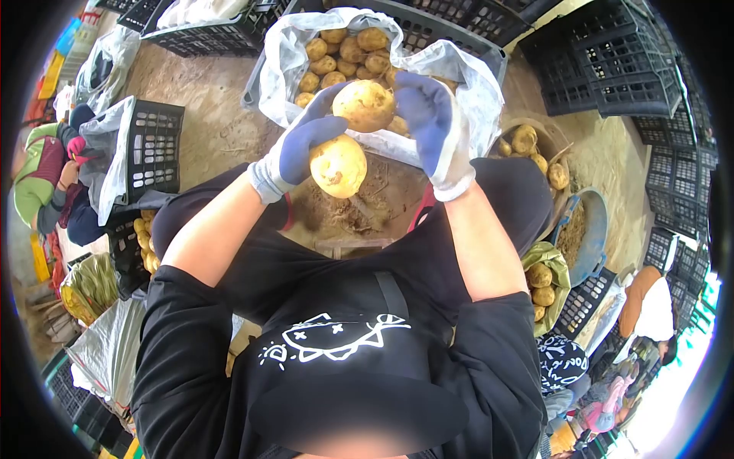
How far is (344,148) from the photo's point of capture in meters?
0.243

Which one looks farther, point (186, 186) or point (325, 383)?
point (186, 186)

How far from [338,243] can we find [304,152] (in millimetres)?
512

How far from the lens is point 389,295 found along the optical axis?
0.366 metres

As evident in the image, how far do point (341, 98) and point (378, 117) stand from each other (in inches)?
1.78

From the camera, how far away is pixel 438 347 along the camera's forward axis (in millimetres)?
248

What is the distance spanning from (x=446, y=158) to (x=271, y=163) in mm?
196

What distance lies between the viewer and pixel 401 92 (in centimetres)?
21.6

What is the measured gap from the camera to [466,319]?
0.299 metres

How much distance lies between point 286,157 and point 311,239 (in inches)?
20.80

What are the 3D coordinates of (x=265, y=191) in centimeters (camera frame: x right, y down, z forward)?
(-12.4, -3.9, 26.9)

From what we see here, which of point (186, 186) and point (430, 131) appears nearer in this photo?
point (430, 131)

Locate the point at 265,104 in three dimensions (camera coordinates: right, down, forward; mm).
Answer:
(-192, -226, 375)

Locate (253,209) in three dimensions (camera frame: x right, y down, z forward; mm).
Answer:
(-143, -17, 273)

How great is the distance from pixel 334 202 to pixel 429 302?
1.418 ft

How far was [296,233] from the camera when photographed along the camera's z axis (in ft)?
2.440

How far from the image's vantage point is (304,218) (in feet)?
2.400

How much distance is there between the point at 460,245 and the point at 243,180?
0.298 meters

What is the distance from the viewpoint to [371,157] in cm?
68.3

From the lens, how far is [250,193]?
25.8 centimetres
